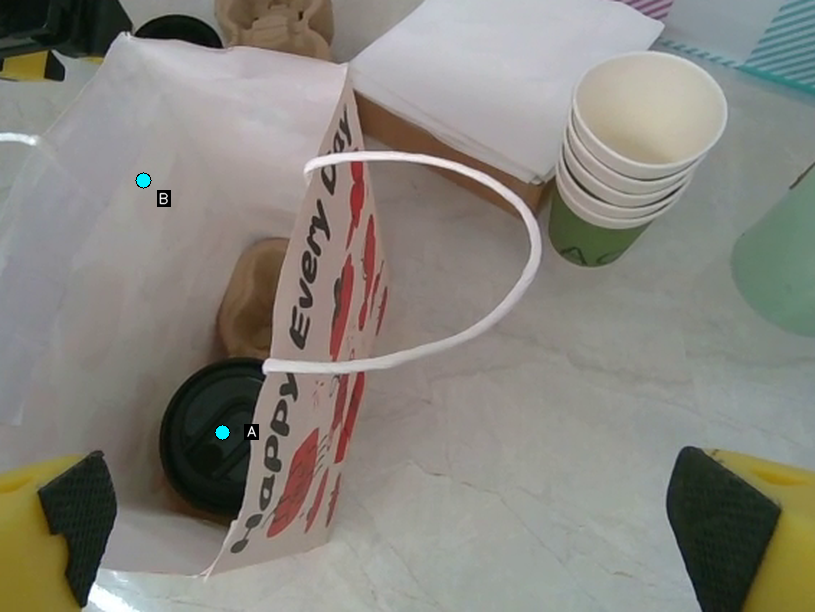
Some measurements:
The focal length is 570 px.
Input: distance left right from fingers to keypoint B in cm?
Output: left by 13.3 cm
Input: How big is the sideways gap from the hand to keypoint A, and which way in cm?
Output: left by 9.3 cm
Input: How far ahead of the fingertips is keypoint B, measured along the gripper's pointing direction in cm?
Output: approximately 23.0 cm
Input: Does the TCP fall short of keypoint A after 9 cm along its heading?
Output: yes
